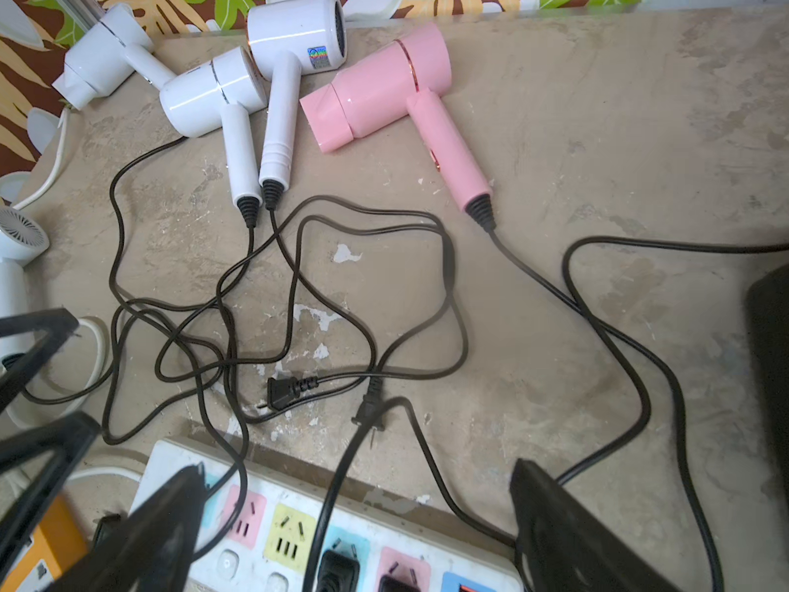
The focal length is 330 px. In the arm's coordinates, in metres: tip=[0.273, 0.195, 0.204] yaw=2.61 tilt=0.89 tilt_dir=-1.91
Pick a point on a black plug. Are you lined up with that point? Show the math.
Black plug: pixel (372, 401)
Where the gripper would land if lowered straight down: (413, 462)
Error right in the picture ~ -0.031 m
Error up in the picture ~ 0.043 m
Picture right, in the arm's axes = (cos(yaw), sin(yaw)) = (cos(2.61), sin(2.61)) = (-0.862, 0.507)
Picture up, in the arm's axes = (-sin(yaw), cos(yaw)) = (-0.507, -0.862)
Move = error right * picture right + error up * picture up = -0.031 * (-0.862, 0.507) + 0.043 * (-0.507, -0.862) = (0.005, -0.053) m
Goal = tip + move = (0.273, 0.195) + (0.005, -0.053) = (0.278, 0.142) m
Length of the move = sqrt(0.005**2 + (-0.053)**2) = 0.053 m
Lined up (within 0.02 m)? 0.053 >= 0.02, so no
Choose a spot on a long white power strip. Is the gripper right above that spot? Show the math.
Long white power strip: pixel (260, 558)
Where the gripper would land if lowered straight down: (413, 462)
Error right in the picture ~ -0.114 m
Error up in the picture ~ -0.061 m
Picture right, in the arm's axes = (cos(yaw), sin(yaw)) = (cos(2.61), sin(2.61)) = (-0.862, 0.507)
Picture up, in the arm's axes = (-sin(yaw), cos(yaw)) = (-0.507, -0.862)
Move = error right * picture right + error up * picture up = -0.114 * (-0.862, 0.507) + (-0.061) * (-0.507, -0.862) = (0.129, -0.005) m
Goal = tip + move = (0.273, 0.195) + (0.129, -0.005) = (0.402, 0.190) m
Length of the move = sqrt(0.129**2 + (-0.005)**2) = 0.129 m
Lined up (within 0.02 m)? 0.129 >= 0.02, so no
